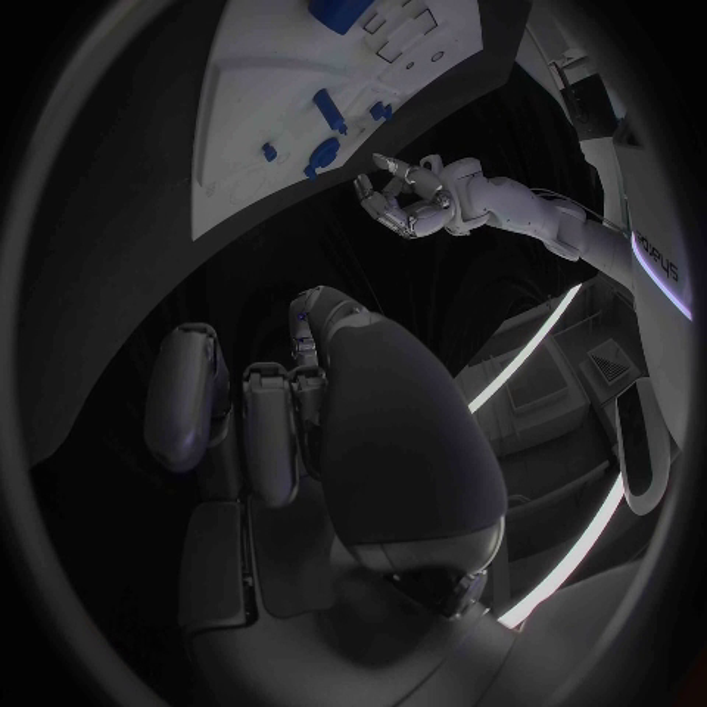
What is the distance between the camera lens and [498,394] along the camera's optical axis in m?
2.727

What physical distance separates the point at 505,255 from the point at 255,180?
130.0cm

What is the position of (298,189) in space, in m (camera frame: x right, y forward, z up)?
(-0.122, 0.406, 0.314)

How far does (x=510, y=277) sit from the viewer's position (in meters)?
1.008

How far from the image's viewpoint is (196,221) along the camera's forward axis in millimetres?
189

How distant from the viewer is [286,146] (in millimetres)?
201

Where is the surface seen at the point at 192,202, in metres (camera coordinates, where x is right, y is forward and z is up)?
(-0.177, 0.156, 0.136)

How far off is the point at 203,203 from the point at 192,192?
0.036 meters

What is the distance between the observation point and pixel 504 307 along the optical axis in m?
1.154

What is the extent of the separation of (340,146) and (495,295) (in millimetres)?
1245

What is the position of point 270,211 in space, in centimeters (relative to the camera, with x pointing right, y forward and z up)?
(-18.6, 40.2, 26.7)

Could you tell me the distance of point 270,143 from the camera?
16.7 cm

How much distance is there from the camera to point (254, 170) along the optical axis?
20.0 cm

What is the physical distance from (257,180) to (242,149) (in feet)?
0.340

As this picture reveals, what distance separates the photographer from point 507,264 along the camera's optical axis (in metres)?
0.945

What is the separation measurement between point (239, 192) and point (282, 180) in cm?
9.9

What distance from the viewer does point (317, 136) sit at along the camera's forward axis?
228mm
